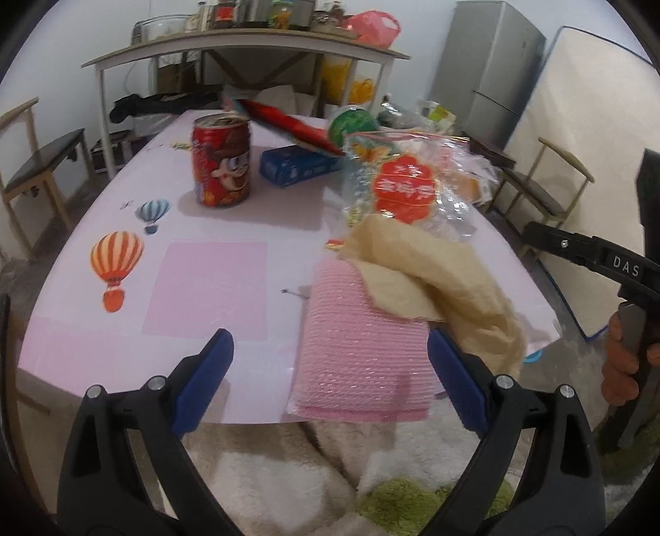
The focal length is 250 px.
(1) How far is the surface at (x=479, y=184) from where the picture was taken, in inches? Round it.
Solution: 10 in, roughly.
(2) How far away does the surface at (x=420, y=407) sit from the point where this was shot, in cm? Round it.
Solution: It's about 12 cm away.
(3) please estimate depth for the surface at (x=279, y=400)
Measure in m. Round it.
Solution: It's about 0.14 m away.
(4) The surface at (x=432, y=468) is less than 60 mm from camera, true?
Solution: No
